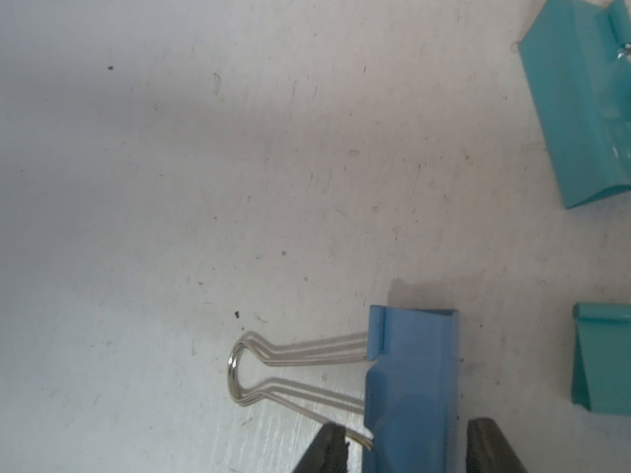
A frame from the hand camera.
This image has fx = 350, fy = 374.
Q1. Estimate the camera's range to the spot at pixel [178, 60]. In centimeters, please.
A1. 15.4 centimetres.

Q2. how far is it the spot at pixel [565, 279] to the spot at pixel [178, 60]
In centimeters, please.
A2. 15.9 centimetres.

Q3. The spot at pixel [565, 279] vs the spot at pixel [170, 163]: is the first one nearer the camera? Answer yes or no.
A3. Yes.

